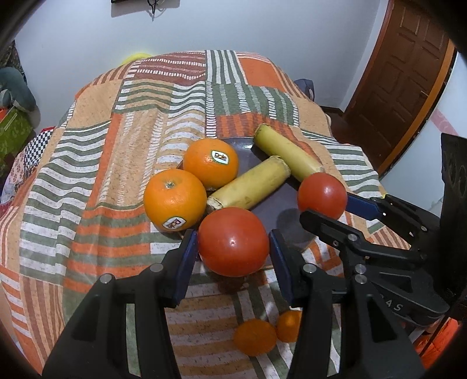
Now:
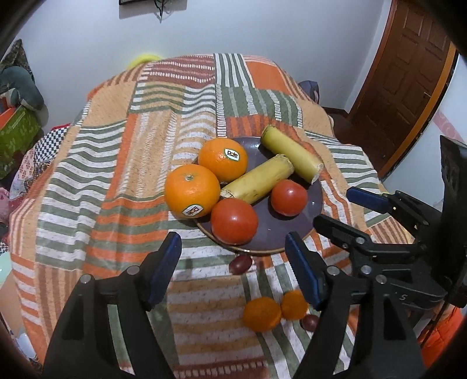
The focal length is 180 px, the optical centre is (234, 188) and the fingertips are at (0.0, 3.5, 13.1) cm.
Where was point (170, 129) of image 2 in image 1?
[156, 129]
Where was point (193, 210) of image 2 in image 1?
[174, 223]
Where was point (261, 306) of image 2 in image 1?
[254, 329]
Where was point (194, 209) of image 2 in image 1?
[176, 222]
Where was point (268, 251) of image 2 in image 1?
[263, 266]
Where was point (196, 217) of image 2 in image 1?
[179, 230]
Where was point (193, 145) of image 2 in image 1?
[179, 146]
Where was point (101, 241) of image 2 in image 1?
[81, 254]
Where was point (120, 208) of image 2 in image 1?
[100, 218]
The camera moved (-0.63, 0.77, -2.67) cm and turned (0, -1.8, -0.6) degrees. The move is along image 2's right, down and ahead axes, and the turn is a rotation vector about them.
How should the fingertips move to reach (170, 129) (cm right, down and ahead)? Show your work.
Match in image 1: (156, 129)
Lens distortion: too large to triangulate
Depth ≈ 30.9 cm
Right of the camera ≈ -11.9 cm
Down from the camera ≈ -11.1 cm
From the fingertips = (right, down, depth) - fingertips = (-11.9, -11.1, 30.9) - (0.0, 3.5, 13.1) = (-11.9, -14.6, 17.8) cm
If I closed now, would that point be between the fingertips? no
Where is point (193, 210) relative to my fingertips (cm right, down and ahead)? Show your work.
Match in image 1: (174, 223)
Lens distortion: too large to triangulate
Depth ≈ 17.7 cm
Right of the camera = (x - centre x) * depth / focal length = (193 - 234) * 17.7 / 180 = -4.0 cm
Down from the camera = (y - centre y) * depth / focal length = (210 - 188) * 17.7 / 180 = 2.2 cm
From the fingertips = (right, down, depth) - fingertips = (-4.0, 2.2, 17.7) - (0.0, 3.5, 13.1) = (-4.0, -1.3, 4.6) cm
If I closed now, would that point be between the fingertips? no
